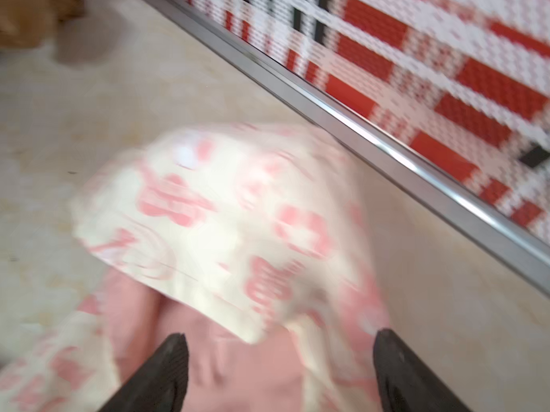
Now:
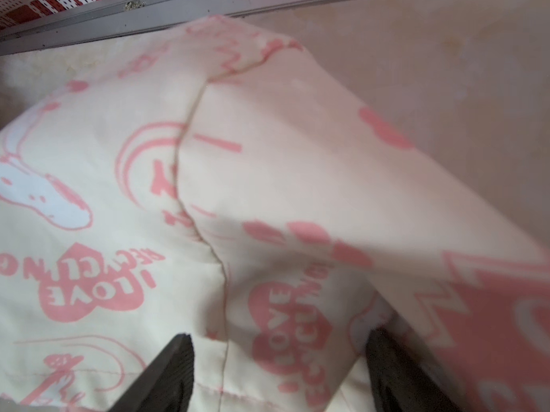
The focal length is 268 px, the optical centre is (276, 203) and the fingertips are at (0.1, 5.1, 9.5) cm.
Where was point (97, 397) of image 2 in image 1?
[135, 270]
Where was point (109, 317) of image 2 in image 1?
[168, 224]
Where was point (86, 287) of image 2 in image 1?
[168, 200]
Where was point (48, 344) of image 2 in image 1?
[126, 221]
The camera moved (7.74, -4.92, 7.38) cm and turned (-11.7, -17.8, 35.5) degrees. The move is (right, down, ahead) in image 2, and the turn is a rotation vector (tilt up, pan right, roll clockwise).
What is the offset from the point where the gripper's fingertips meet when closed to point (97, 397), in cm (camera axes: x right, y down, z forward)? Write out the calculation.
In image 1: (135, 270)
Lens distortion: small
Without the rotation = (135, 270) rotated by (11.7, 17.8, -35.5) degrees = (268, 251)
Parallax in x = 268 − 97 = 171 px
Pixels from centre = 268 − 276 = -8 px
Depth = (focal length × move right − pixels from centre × move ahead) ÷ parallax = (268 × 7.74 − (-8) × 7.38) ÷ 171 = (2074.32 − (-59.04)) ÷ 171 = 2133.36 ÷ 171 = 12.5 cm
Right of the camera ≈ -8.4 cm
Down from the camera ≈ 8.5 cm
Offset = (right, down, depth) − fingertips = (-8.4, 8.5, 12.5) − (0.1, 5.1, 9.5) = (-8.5, 3.4, 3.0) cm
Is that point where the fingertips would close? no
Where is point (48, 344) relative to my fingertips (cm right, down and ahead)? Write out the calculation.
In image 1: (126, 221)
Lens distortion: small
Without the rotation = (126, 221) rotated by (11.7, 17.8, -35.5) degrees = (236, 221)
Parallax in x = 236 − 48 = 188 px
Pixels from centre = 236 − 276 = -40 px
Depth = (focal length × move right − pixels from centre × move ahead) ÷ parallax = (268 × 7.74 − (-40) × 7.38) ÷ 188 = (2074.32 − (-295.2)) ÷ 188 = 2369.52 ÷ 188 = 12.6 cm
Right of the camera ≈ -10.8 cm
Down from the camera ≈ 6.2 cm
Offset = (right, down, depth) − fingertips = (-10.8, 6.2, 12.6) − (0.1, 5.1, 9.5) = (-10.9, 1.1, 3.1) cm
Is that point where the fingertips would close? no
